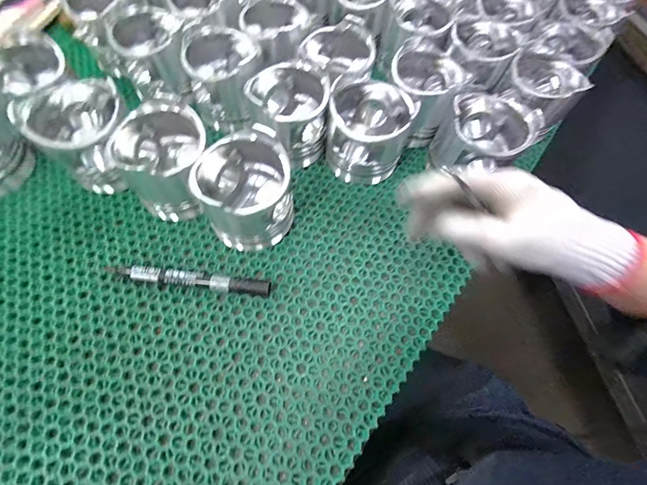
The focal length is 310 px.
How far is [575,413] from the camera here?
644 mm

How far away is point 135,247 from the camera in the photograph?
328 millimetres

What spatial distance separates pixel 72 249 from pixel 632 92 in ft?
3.361

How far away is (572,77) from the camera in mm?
386

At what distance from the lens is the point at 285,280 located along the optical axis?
0.322 metres

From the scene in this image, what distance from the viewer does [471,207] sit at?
222 millimetres

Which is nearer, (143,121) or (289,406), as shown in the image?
(289,406)

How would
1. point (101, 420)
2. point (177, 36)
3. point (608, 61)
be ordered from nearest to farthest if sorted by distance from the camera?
1. point (101, 420)
2. point (177, 36)
3. point (608, 61)

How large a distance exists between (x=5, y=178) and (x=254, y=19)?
356 mm

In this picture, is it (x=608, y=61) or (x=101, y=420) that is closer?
(x=101, y=420)

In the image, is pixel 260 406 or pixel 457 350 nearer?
pixel 260 406

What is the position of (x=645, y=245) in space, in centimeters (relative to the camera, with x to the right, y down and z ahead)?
(22.8, 0.2, 22.0)

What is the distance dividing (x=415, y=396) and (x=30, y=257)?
1.570ft

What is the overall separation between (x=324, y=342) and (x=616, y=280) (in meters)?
0.232

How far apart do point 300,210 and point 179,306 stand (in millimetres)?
161

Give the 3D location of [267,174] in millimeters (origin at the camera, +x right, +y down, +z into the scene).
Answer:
(-60, -73, 334)

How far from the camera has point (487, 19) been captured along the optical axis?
427mm

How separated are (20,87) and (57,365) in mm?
319

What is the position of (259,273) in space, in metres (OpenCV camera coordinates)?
(-0.067, 0.032, 0.323)

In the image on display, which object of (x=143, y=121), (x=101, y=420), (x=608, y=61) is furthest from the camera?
(x=608, y=61)

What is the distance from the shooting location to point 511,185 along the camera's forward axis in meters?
0.228

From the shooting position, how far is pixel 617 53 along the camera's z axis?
2.074 feet

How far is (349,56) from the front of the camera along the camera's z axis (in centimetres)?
41.3
